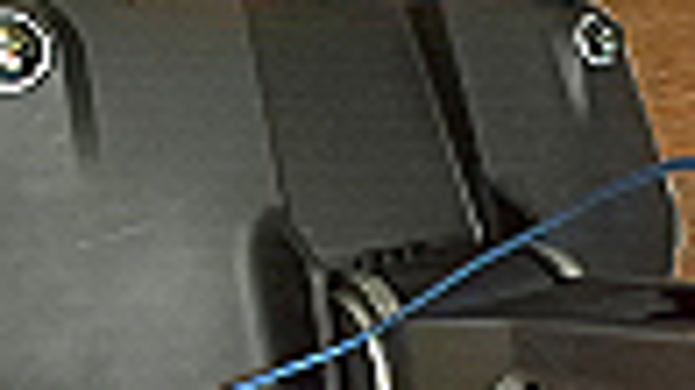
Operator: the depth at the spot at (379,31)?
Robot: 24.1 inches.
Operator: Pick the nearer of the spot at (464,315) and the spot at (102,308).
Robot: The spot at (464,315).
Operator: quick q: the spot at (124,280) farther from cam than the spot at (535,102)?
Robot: No.
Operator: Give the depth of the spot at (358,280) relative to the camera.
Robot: 16.5 inches.
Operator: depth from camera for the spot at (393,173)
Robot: 22.1 inches.
